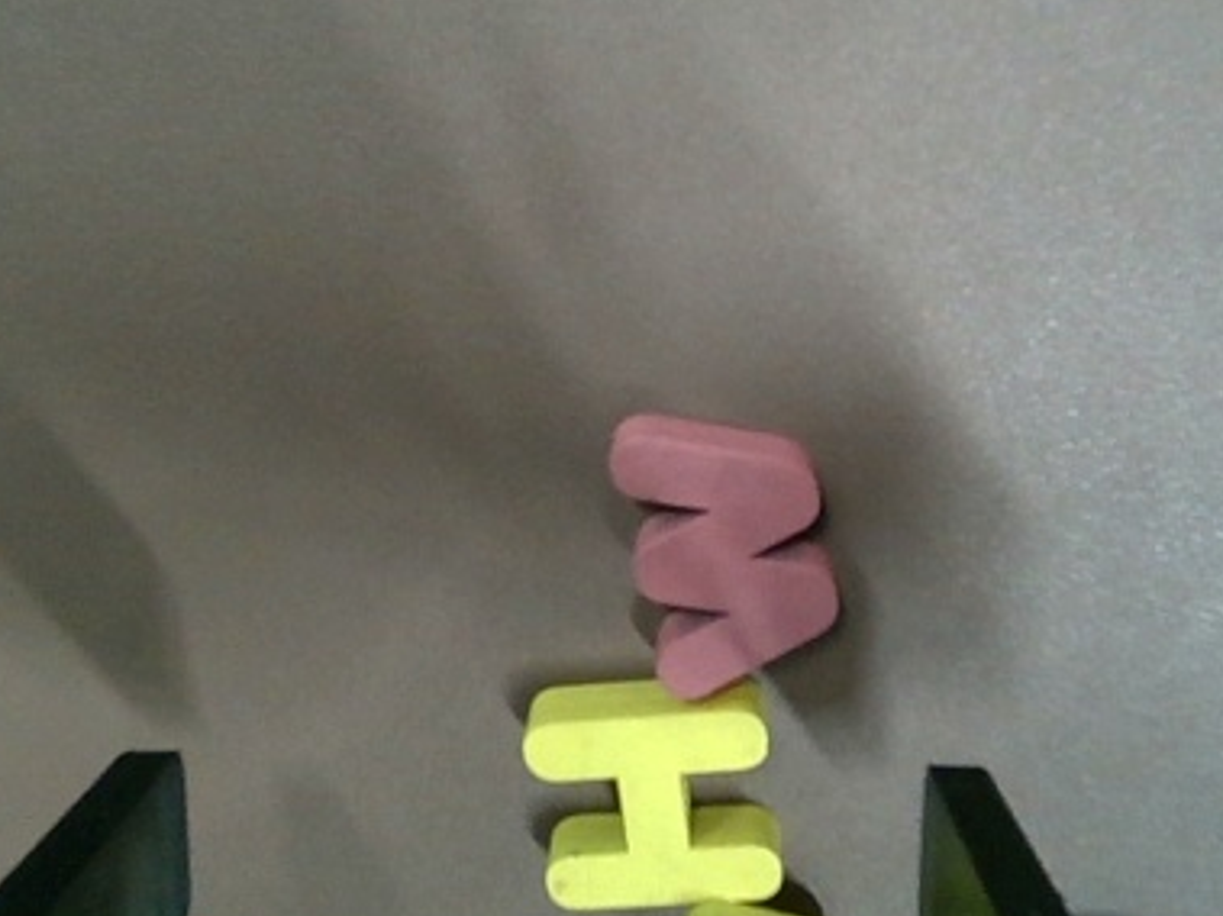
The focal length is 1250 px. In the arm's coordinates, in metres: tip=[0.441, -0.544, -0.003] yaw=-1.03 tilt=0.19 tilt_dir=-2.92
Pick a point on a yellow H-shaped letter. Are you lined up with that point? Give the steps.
Yellow H-shaped letter: pixel (650, 856)
Going straight down, the gripper lands at: (559, 814)
Error right in the picture ≈ 0.012 m
Error up in the picture ≈ -0.004 m
Picture right, in the arm's axes = (cos(yaw), sin(yaw)) = (cos(-1.03), sin(-1.03)) = (0.515, -0.857)
Picture up, in the arm's axes = (-sin(yaw), cos(yaw)) = (0.857, 0.515)
Move = error right × picture right + error up × picture up = 0.012 × (0.515, -0.857) + (-0.004) × (0.857, 0.515) = (0.003, -0.012) m
Target = tip + move = (0.441, -0.544) + (0.003, -0.012) = (0.444, -0.556) m
Distance to move = √(0.003² + (-0.012)²) = 0.012 m
Lined up (within 0.02 m)? 0.012 < 0.02, so yes
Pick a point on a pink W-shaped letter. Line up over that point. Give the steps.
Pink W-shaped letter: pixel (724, 556)
Going straight down, the gripper lands at: (559, 814)
Error right in the picture ≈ 0.022 m
Error up in the picture ≈ 0.040 m
Picture right, in the arm's axes = (cos(yaw), sin(yaw)) = (cos(-1.03), sin(-1.03)) = (0.515, -0.857)
Picture up, in the arm's axes = (-sin(yaw), cos(yaw)) = (0.857, 0.515)
Move = error right × picture right + error up × picture up = 0.022 × (0.515, -0.857) + 0.040 × (0.857, 0.515) = (0.046, 0.002) m
Target = tip + move = (0.441, -0.544) + (0.046, 0.002) = (0.487, -0.542) m
Distance to move = √(0.046² + 0.002²) = 0.046 m
Lined up before moving (within 0.02 m)? 0.046 ≥ 0.02, so no
